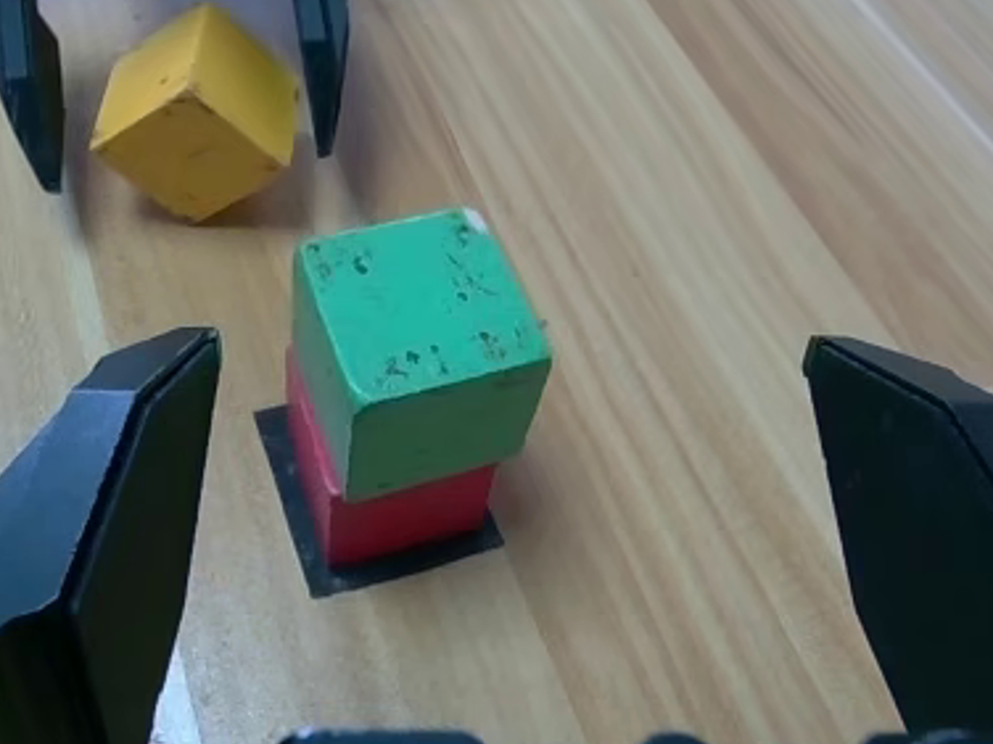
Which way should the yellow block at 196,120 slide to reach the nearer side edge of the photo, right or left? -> left
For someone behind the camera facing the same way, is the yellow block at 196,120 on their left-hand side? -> yes
